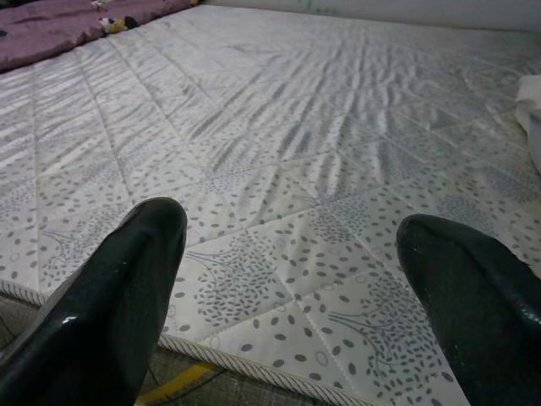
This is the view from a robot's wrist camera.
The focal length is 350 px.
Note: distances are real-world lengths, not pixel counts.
How far are pixel (314, 389) and pixel (14, 179) from each other?
Answer:
0.439 m
closest to cam between pixel (230, 298) and pixel (314, 389)?
Answer:
Pixel (314, 389)
Where along the depth axis is pixel (63, 68), counting from the camera?
Answer:
0.773 m
Tell me the distance from the viewpoint to pixel (240, 280).
Answer:
0.320 m
Find the depth of pixel (266, 299).
Answer:
0.305 m
